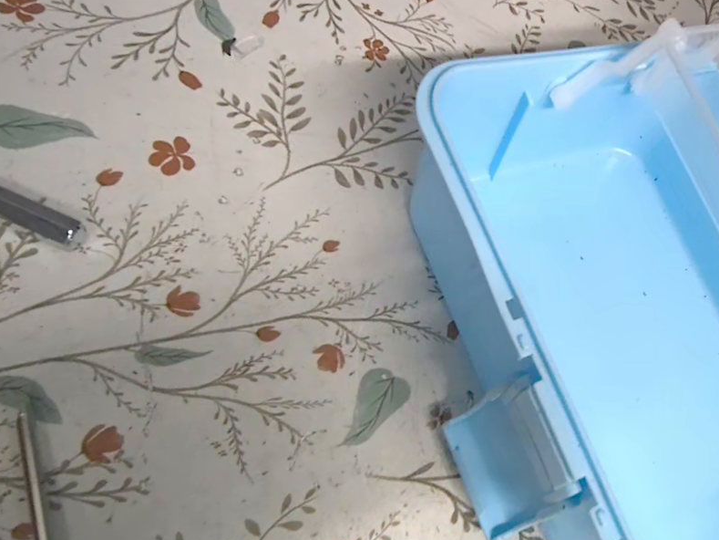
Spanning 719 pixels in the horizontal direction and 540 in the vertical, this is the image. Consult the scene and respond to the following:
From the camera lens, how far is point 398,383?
0.259 meters

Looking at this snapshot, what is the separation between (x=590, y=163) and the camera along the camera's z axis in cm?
31.5

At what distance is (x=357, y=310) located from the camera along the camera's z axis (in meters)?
0.271

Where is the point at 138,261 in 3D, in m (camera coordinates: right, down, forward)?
(-0.076, -0.002, 0.272)

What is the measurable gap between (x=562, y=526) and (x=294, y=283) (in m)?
0.141

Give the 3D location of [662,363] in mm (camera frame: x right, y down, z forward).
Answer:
(146, 42, 272)

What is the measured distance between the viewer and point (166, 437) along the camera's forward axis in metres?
0.245

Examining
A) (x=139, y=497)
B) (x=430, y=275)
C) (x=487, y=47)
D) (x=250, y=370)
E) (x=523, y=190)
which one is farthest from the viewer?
(x=487, y=47)

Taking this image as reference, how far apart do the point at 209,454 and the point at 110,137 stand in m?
0.127

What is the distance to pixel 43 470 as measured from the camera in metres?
0.239

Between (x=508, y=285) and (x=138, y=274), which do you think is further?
(x=138, y=274)

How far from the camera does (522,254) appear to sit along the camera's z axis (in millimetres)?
288

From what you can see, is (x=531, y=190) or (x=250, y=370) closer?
(x=250, y=370)

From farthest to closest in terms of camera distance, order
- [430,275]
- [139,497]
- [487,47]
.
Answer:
[487,47] → [430,275] → [139,497]

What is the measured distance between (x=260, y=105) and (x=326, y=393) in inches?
5.01

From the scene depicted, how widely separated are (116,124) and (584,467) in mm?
225

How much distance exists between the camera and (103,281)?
0.879ft

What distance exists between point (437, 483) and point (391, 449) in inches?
0.88

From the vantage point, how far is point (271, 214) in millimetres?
286

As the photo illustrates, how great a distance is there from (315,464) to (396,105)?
0.542ft

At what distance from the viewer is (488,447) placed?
0.224 metres

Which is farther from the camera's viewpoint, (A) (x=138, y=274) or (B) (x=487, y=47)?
(B) (x=487, y=47)

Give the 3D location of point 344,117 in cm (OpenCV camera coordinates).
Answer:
(-0.3, -6.6, 31.1)
